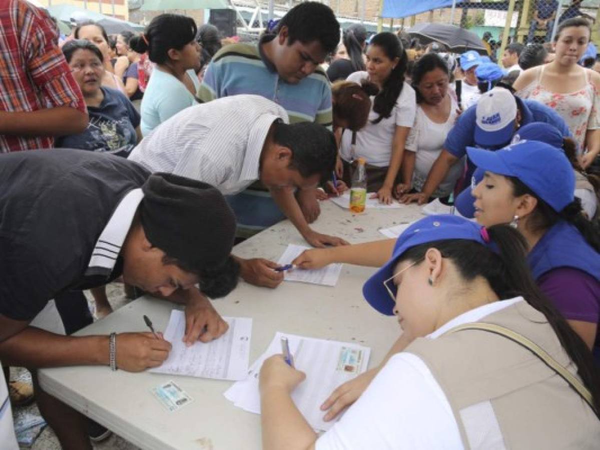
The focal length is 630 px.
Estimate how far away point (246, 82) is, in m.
2.044
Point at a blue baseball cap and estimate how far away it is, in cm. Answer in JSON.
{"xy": [415, 239], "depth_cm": 118.6}
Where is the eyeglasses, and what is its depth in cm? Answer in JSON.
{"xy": [391, 281], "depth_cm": 127.3}
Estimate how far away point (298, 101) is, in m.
2.101
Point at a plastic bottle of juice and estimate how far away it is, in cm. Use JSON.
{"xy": [359, 188], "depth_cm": 231.8}
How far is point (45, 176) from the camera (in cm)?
116.9
